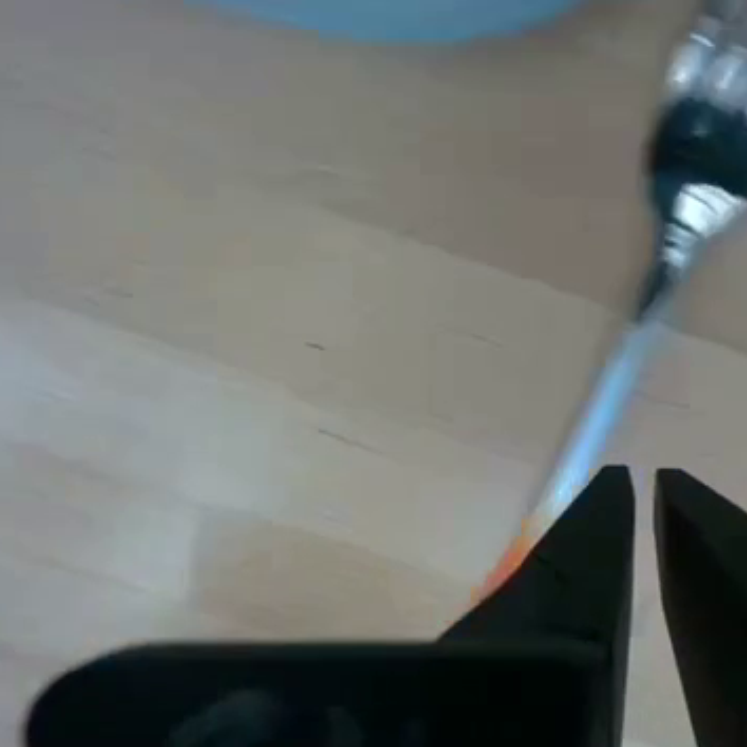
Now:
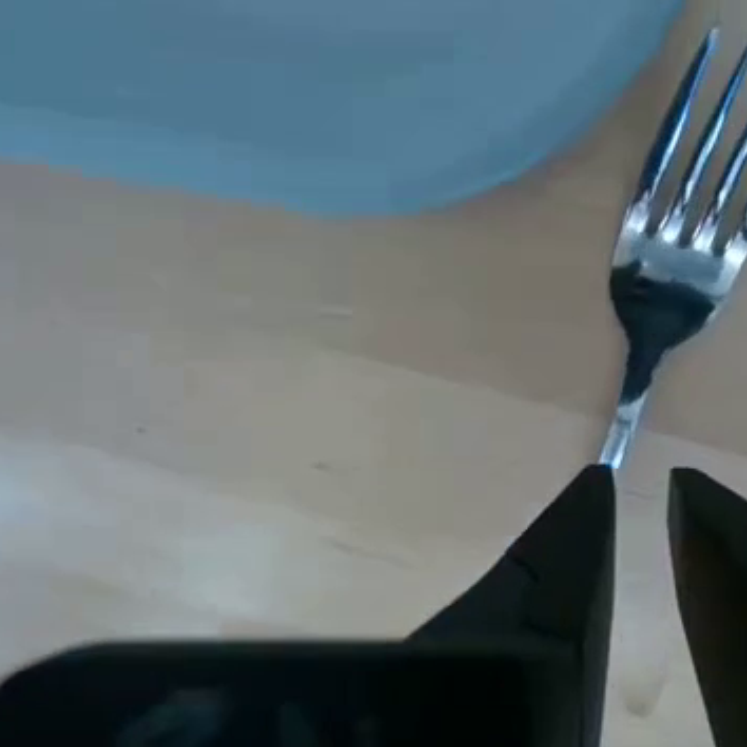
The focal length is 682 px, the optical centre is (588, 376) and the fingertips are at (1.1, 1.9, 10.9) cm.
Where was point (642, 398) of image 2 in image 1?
[668, 295]
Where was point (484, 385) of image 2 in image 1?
[499, 266]
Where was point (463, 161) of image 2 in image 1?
out of view
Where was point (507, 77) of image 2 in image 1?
out of view
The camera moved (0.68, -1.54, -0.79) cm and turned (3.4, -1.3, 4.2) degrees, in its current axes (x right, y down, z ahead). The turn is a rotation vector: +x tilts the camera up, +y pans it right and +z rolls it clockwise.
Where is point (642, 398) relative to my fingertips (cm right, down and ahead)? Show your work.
In image 1: (668, 295)
Lens distortion: small
Without the rotation = (668, 295) rotated by (-3.4, 1.3, -4.2) degrees = (679, 329)
Shift in y = 329 - 398 = -69 px
Pixels from centre = 329 - 376 = -47 px
Depth = (focal length * move down - pixels from centre * move ahead) / shift = (682 * (-1.54) - (-47) * (-0.79)) / (-69) = (-1050.28 - 37.13) / (-69) = -1087.41 / (-69) = 15.8 cm
Right of the camera = (x - centre x) * depth / focal length = (642 - 588) * 15.8 / 682 = 1.3 cm
Down from the camera = (y - centre y) * depth / focal length = (398 - 376) * 15.8 / 682 = 0.5 cm
From the fingertips = (right, down, depth) - fingertips = (1.3, 0.5, 15.8) - (1.1, 1.9, 10.9) = (0.2, -1.4, 4.9) cm
Would closing now pinch that exact spot? no
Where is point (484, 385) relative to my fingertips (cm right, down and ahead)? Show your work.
In image 1: (499, 266)
Lens distortion: small
Without the rotation = (499, 266) rotated by (-3.4, 1.3, -4.2) degrees = (509, 314)
Shift in y = 314 - 385 = -71 px
Pixels from centre = 314 - 376 = -62 px
Depth = (focal length * move down - pixels from centre * move ahead) / shift = (682 * (-1.54) - (-62) * (-0.79)) / (-71) = (-1050.28 - 48.98) / (-71) = -1099.26 / (-71) = 15.5 cm
Right of the camera = (x - centre x) * depth / focal length = (484 - 588) * 15.5 / 682 = -2.4 cm
Down from the camera = (y - centre y) * depth / focal length = (385 - 376) * 15.5 / 682 = 0.2 cm
From the fingertips = (right, down, depth) - fingertips = (-2.4, 0.2, 15.5) - (1.1, 1.9, 10.9) = (-3.5, -1.7, 4.6) cm
Would closing now pinch that exact spot? no
